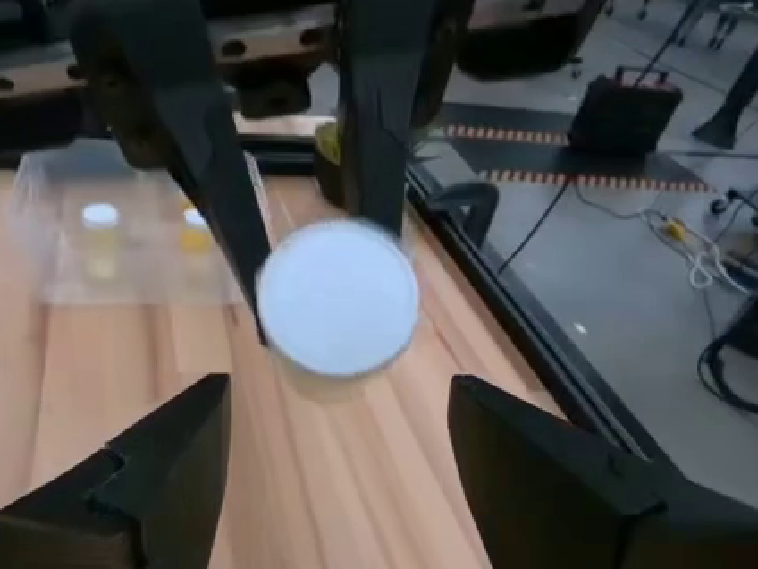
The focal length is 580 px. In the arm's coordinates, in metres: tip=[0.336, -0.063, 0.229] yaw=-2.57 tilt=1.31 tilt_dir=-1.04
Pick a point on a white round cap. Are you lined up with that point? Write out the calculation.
White round cap: pixel (338, 290)
Spot straight below the gripper: (350, 396)
Offset right in the image: about -0.006 m
Offset up in the image: about 0.004 m
Image right, in the arm's axes = (cos(yaw), sin(yaw)) = (cos(-2.57), sin(-2.57)) = (-0.841, -0.541)
Image up, in the arm's axes = (-sin(yaw), cos(yaw)) = (0.541, -0.841)
Move = offset right * image right + offset up * image up = -0.006 * (-0.841, -0.541) + 0.004 * (0.541, -0.841) = (0.007, 0.000) m
Target = tip + move = (0.336, -0.063) + (0.007, 0.000) = (0.343, -0.063) m
Length of the move = sqrt(0.007^2 + 0.000^2) = 0.007 m
Lined up (within 0.02 m)? 0.007 < 0.02, so yes
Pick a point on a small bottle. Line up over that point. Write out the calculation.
Small bottle: pixel (101, 242)
Spot straight below the gripper: (350, 396)
Offset right in the image: about -0.135 m
Offset up in the image: about 0.307 m
Image right, in the arm's axes = (cos(yaw), sin(yaw)) = (cos(-2.57), sin(-2.57)) = (-0.841, -0.541)
Image up, in the arm's axes = (-sin(yaw), cos(yaw)) = (0.541, -0.841)
Move = offset right * image right + offset up * image up = -0.135 * (-0.841, -0.541) + 0.307 * (0.541, -0.841) = (0.280, -0.185) m
Target = tip + move = (0.336, -0.063) + (0.280, -0.185) = (0.616, -0.248) m
Length of the move = sqrt(0.280^2 + (-0.185)^2) = 0.336 m
Lined up to begin with (within 0.02 m)? 0.336 >= 0.02, so no
